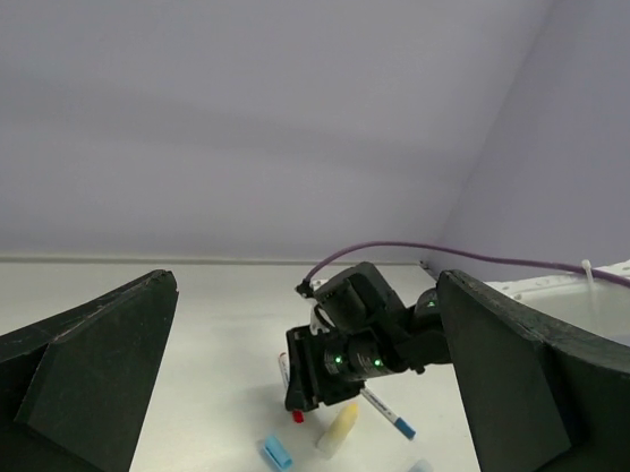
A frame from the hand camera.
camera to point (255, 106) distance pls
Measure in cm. 77.8
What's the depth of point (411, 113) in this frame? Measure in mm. 936
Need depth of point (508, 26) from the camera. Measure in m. 0.920
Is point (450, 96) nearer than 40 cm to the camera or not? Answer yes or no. No
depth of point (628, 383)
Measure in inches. 2.2
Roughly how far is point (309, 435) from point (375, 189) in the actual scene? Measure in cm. 57.9
